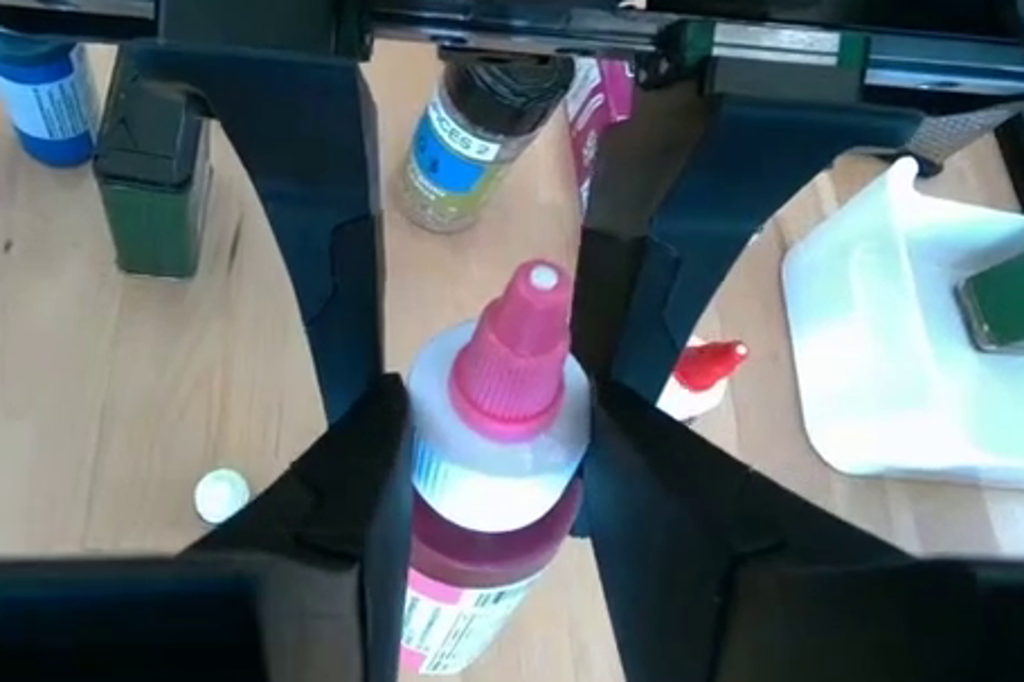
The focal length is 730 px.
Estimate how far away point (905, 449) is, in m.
0.310
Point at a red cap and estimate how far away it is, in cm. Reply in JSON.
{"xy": [514, 354], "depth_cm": 8.8}
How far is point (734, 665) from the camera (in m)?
0.060
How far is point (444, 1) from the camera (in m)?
0.108
